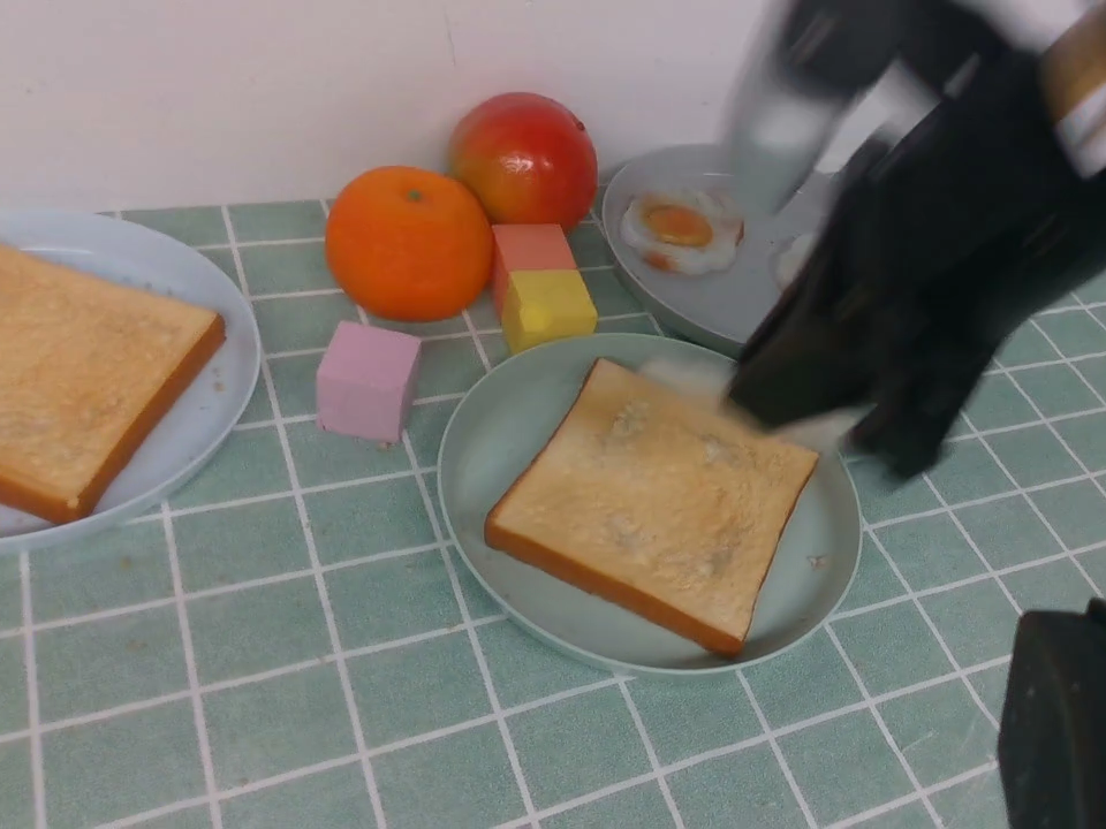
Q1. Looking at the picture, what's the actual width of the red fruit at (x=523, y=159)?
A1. 7.6cm

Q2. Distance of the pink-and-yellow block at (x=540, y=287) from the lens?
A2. 49.2cm

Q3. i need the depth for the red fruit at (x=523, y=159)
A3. 51.5cm

